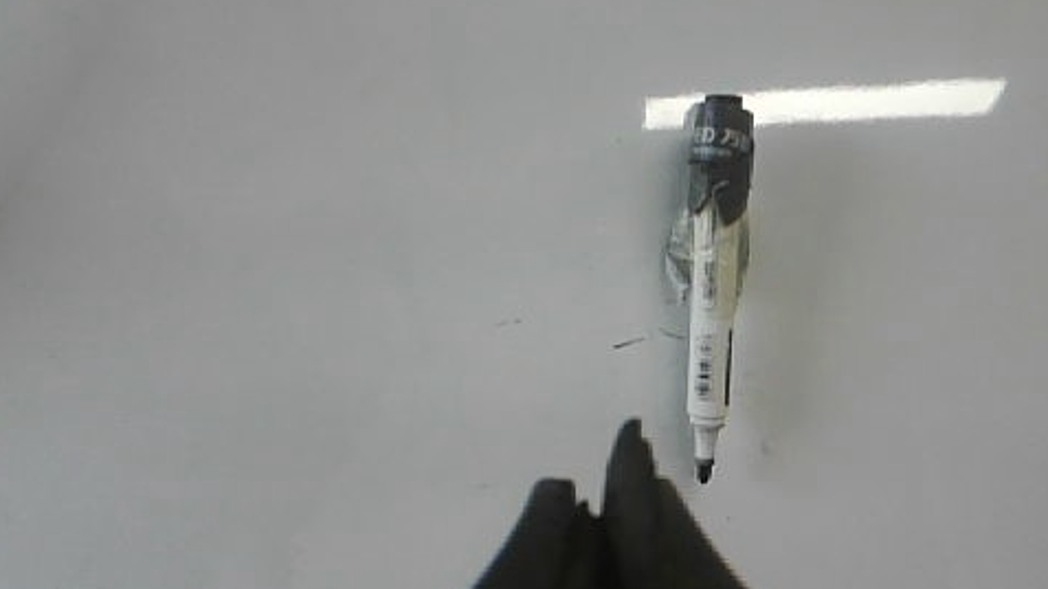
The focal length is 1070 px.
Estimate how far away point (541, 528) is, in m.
0.111
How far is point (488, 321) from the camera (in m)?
0.393
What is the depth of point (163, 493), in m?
0.399
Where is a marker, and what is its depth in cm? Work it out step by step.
Pixel: (721, 139)
Edges: (708, 480), (723, 96)
Span in pixels = sqrt((723 - 708)^2 + (480 - 96)^2) = 384 px
Physical span ≈ 13.8 cm
Distance = focal length * physical span / span in pixels = 1070 * 13.8 / 384 = 38.5 cm
